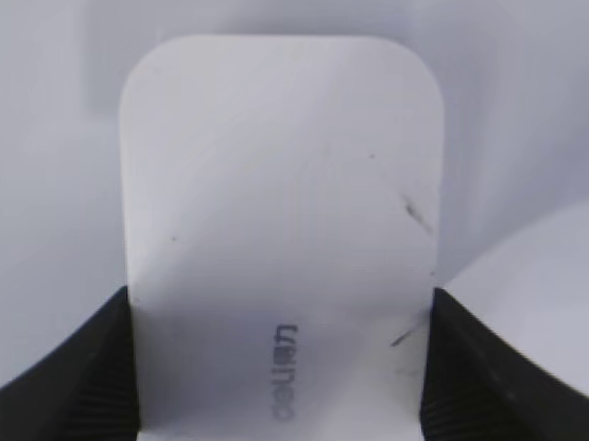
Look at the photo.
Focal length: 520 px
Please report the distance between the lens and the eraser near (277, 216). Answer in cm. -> 10 cm
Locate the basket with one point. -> not in frame
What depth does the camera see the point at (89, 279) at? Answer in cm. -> 14 cm
